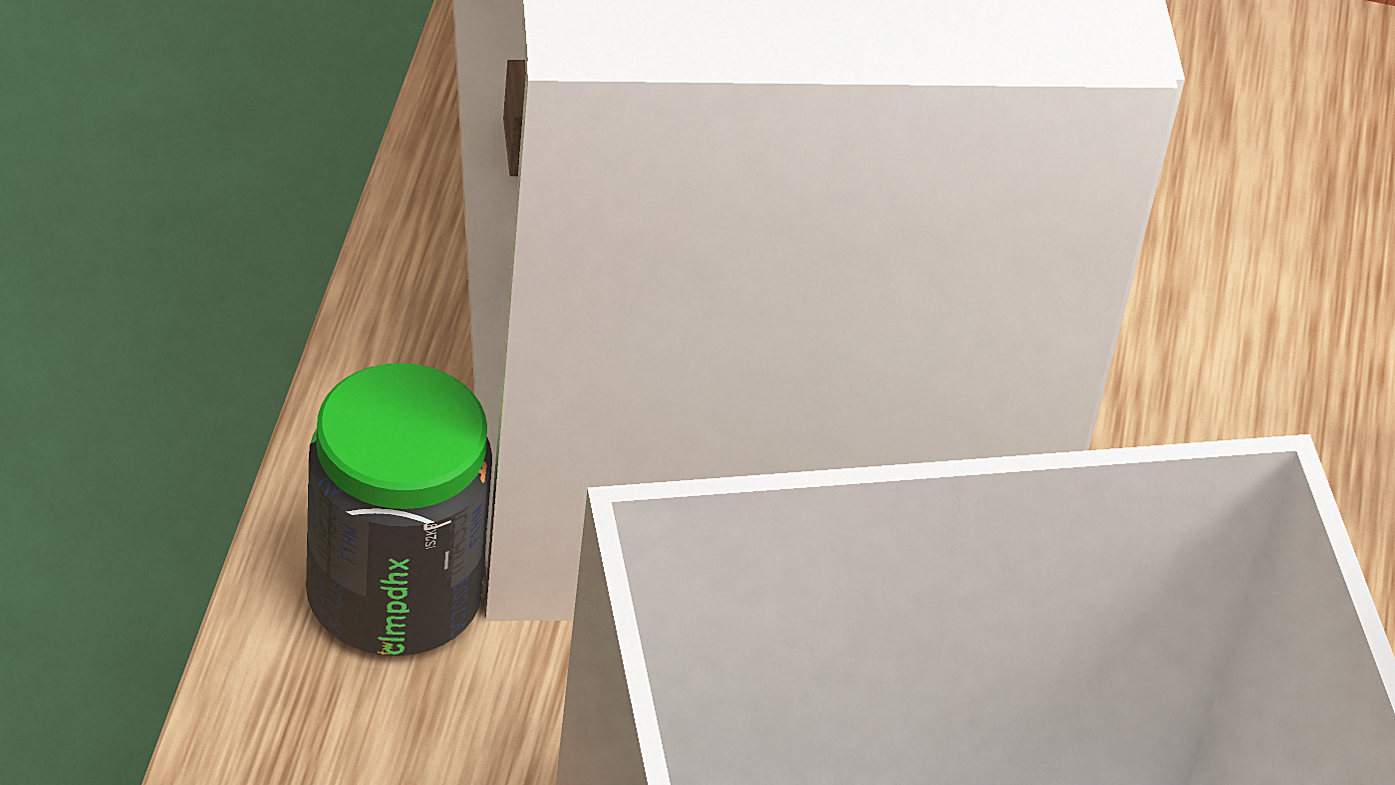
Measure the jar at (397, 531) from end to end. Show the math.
Real size ≈ 12.0 cm
Edges: (392, 655), (404, 363)
Size in the image = √((404 - 392)² + (655 - 363)²) = 292 px
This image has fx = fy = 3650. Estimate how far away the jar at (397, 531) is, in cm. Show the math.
Distance = focal length · real size / size in the image = 3650 · 12.0 / 292 = 150.0 cm
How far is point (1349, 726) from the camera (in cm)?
125.5
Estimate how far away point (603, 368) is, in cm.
137.6
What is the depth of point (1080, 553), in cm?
131.0
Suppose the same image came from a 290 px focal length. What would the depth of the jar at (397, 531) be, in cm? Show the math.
Distance = focal length · real size / size in the image = 290 · 12.0 / 292 = 11.9 cm
